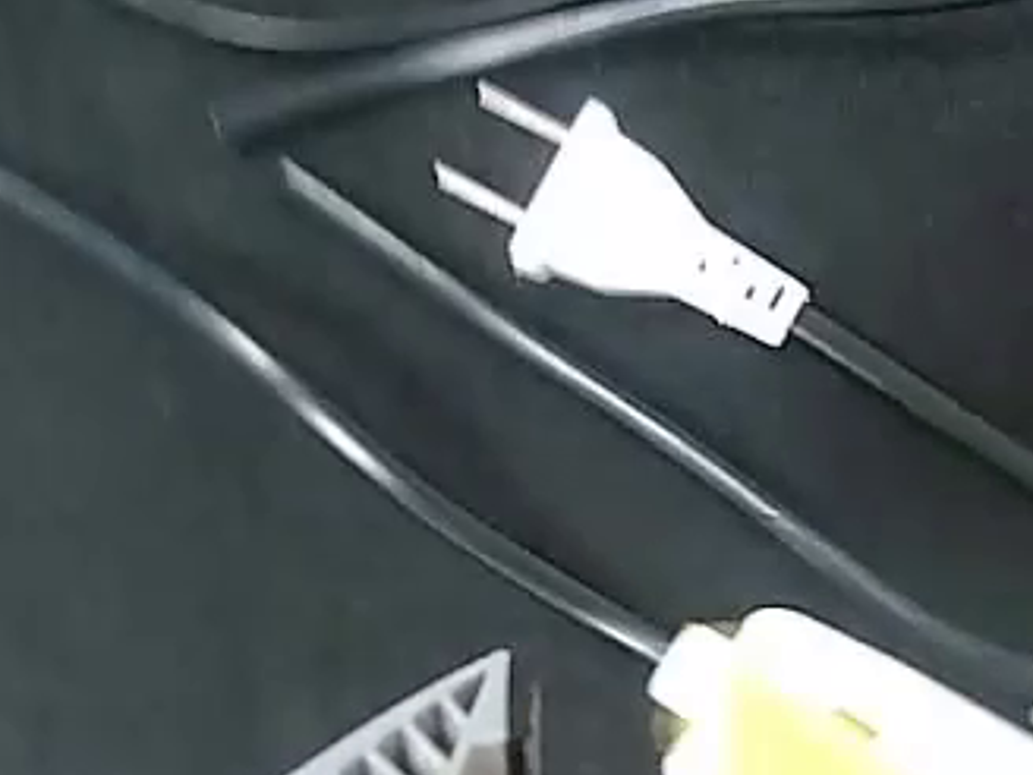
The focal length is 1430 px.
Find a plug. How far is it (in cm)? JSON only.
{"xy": [612, 225], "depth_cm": 20.3}
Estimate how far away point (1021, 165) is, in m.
0.202
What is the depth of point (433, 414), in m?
0.209
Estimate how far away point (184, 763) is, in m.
0.210
